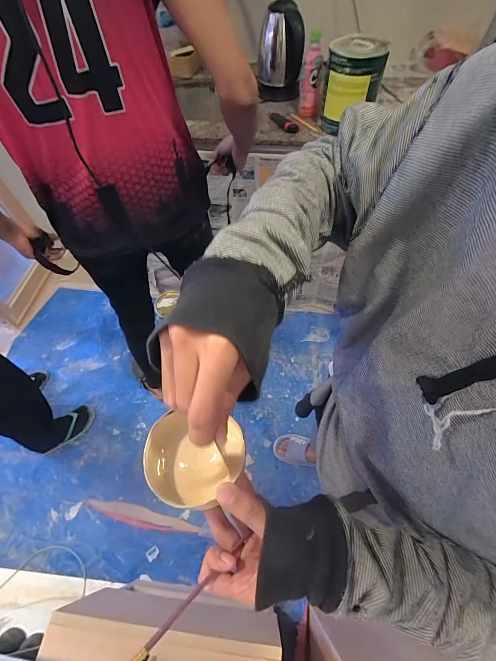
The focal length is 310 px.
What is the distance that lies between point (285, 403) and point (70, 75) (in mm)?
1332

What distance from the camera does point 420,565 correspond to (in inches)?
10.05

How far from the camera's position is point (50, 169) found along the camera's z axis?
611 millimetres

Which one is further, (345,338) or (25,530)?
(25,530)

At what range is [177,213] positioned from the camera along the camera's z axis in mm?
760

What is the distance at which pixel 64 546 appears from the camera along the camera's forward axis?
1232 millimetres

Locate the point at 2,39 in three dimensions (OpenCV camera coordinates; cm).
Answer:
(-33.5, -39.7, 42.3)

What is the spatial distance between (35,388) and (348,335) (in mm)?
1283

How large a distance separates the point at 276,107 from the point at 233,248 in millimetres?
1175

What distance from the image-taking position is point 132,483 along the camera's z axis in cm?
136.4

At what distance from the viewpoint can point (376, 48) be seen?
0.86 meters

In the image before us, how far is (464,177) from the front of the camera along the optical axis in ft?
0.79

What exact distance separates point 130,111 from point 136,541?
1470mm

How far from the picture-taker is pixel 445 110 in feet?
0.77

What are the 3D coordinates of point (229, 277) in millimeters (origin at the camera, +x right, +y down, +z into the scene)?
(-13, -36, 209)

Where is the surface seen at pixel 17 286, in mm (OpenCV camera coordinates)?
(-1238, -238, 1662)

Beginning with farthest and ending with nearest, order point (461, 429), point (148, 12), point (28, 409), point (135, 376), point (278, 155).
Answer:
point (135, 376) → point (28, 409) → point (278, 155) → point (148, 12) → point (461, 429)

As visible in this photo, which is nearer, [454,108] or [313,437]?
[454,108]

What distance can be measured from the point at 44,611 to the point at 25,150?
149.8cm

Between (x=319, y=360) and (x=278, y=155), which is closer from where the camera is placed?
(x=278, y=155)

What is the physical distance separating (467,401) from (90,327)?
73.98 inches

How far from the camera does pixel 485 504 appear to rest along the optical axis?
0.24 metres

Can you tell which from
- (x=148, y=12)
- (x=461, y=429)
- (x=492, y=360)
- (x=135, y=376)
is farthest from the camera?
(x=135, y=376)
